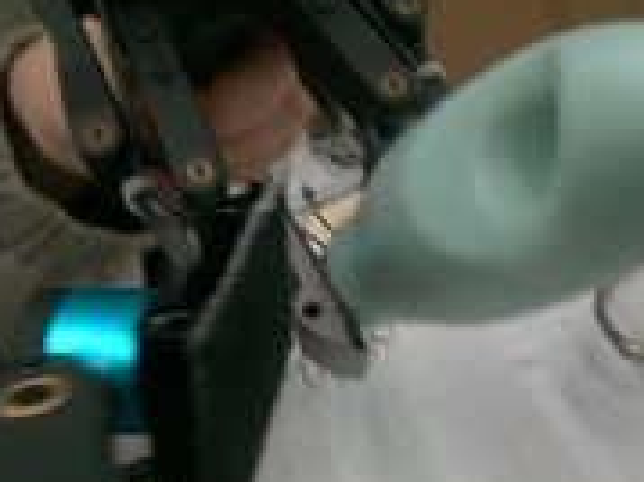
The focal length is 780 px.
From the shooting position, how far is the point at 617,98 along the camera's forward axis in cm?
6.4

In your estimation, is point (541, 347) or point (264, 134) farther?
point (541, 347)

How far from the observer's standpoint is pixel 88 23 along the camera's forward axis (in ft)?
0.589

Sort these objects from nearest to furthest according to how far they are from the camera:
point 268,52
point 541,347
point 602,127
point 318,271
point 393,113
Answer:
point 602,127 < point 318,271 < point 393,113 < point 268,52 < point 541,347

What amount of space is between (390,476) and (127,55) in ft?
0.659

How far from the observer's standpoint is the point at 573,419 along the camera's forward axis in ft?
0.942

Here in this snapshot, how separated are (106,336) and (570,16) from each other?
1967 mm

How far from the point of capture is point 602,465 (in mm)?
263

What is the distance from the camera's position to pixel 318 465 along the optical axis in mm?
331

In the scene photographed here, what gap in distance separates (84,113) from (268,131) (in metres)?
0.064

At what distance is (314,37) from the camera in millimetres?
178

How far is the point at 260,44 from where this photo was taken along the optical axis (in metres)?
0.203

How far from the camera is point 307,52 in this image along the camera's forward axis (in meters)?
0.187

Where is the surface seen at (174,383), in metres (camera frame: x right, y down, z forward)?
(-0.012, 0.012, 0.070)

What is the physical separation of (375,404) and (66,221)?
0.153 metres

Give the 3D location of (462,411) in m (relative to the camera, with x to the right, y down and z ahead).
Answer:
(0.058, 0.070, 0.320)

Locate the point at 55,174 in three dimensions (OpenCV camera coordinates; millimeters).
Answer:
(-91, -23, 281)

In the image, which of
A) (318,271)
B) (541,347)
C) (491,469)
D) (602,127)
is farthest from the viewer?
(541,347)

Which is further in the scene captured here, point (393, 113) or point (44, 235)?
point (44, 235)

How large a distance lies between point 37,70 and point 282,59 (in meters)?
0.105

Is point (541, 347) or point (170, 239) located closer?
point (170, 239)

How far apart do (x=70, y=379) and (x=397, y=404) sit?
0.288 m

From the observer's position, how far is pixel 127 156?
0.543 ft
